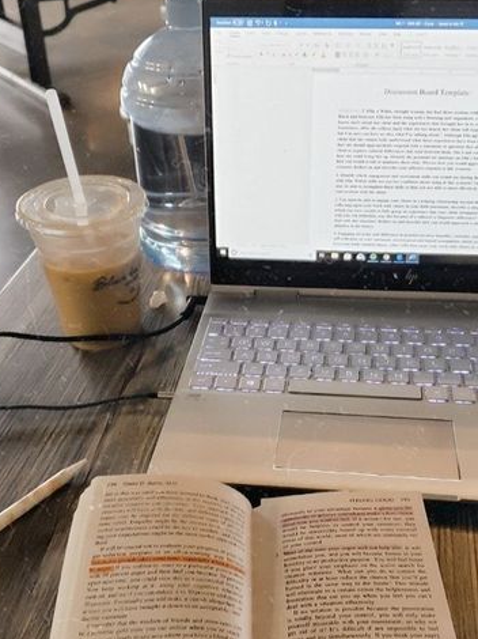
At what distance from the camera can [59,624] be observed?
1.62 ft

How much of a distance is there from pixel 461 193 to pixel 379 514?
0.32 m

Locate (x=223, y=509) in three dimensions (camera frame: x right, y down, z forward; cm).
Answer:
(-1, 13, 56)

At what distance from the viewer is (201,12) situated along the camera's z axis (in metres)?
0.71

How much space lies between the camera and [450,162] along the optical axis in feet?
2.36

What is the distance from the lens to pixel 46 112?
3.21 meters

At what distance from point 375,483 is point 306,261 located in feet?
0.83

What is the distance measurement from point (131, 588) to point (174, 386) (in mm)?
253

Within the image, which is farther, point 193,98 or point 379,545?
point 193,98

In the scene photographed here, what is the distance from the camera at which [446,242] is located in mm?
746

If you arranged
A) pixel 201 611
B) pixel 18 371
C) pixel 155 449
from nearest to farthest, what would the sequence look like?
pixel 201 611, pixel 155 449, pixel 18 371

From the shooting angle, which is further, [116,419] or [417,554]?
[116,419]

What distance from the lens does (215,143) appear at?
0.74 meters

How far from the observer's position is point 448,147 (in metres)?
0.72

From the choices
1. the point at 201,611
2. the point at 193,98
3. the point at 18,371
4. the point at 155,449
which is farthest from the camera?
the point at 193,98

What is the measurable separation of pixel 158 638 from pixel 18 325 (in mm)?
447

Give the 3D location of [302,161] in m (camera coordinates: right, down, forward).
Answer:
(0.06, -0.14, 0.74)

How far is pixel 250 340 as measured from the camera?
2.45 feet

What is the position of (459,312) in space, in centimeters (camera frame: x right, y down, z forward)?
(21, -1, 77)

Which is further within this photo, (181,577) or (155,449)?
(155,449)

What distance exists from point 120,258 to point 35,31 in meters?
2.81

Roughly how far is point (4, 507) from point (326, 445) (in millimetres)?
253

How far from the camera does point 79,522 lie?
1.82ft
